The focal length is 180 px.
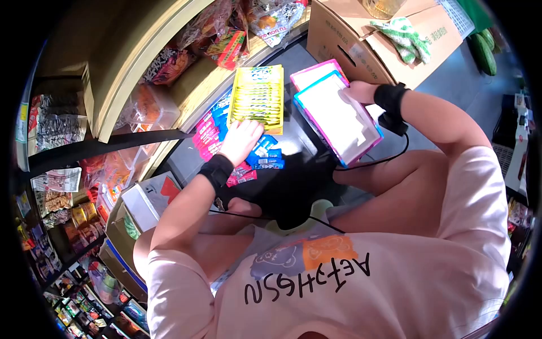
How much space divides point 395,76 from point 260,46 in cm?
44.9

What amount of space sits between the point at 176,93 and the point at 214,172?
45.2 centimetres

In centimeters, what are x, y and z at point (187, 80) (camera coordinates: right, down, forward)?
(-33.7, -35.5, 53.5)

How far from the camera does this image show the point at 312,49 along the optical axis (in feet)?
1.76

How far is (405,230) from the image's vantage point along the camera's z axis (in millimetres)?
220

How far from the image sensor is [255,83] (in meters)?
0.48

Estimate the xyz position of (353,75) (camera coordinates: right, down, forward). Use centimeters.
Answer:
(23.5, -29.9, 43.3)

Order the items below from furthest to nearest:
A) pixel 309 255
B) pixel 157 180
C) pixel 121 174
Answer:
pixel 157 180, pixel 121 174, pixel 309 255

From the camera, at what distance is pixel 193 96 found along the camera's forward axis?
1.783ft

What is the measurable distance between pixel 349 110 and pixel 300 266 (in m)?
0.43

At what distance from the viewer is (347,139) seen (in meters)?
0.47

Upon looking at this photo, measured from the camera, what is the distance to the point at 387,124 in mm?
317

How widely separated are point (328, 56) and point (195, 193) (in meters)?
0.57

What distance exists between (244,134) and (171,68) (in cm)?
37.8

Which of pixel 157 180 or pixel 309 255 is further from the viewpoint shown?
pixel 157 180

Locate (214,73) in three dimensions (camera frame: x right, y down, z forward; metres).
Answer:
(-0.217, -0.354, 0.517)

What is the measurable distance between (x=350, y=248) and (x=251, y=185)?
1.830ft

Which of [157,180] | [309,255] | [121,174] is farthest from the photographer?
[157,180]

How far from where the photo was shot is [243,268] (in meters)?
0.24

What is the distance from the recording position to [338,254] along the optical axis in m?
0.20

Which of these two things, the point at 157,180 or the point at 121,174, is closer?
the point at 121,174

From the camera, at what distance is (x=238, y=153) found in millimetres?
397

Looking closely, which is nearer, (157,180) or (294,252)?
(294,252)
